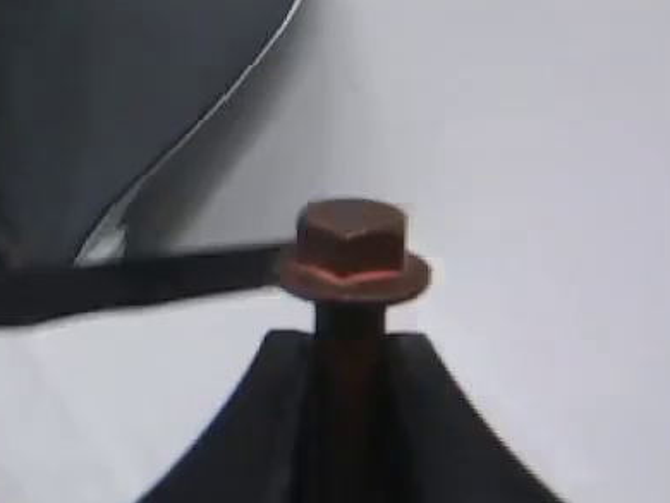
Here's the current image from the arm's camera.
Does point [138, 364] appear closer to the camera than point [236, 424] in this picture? No
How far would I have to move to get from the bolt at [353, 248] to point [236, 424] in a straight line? About 25 mm apart.
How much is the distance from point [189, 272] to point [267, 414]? 635 mm or so.
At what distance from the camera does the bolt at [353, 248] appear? Maybe 103 mm.
